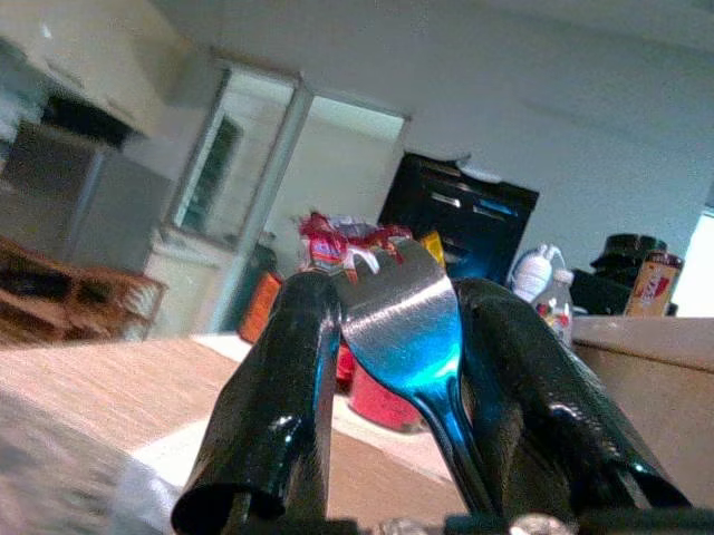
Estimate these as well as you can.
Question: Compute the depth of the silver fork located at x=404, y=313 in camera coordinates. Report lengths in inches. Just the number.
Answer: 3.8

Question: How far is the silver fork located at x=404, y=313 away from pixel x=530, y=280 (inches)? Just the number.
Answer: 31.0

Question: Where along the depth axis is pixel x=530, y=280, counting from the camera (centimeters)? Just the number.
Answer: 82.2

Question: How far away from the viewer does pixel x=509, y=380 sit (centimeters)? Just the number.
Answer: 6.6

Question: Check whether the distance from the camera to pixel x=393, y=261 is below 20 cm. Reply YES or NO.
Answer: YES

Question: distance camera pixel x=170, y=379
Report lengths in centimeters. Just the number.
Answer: 47.6

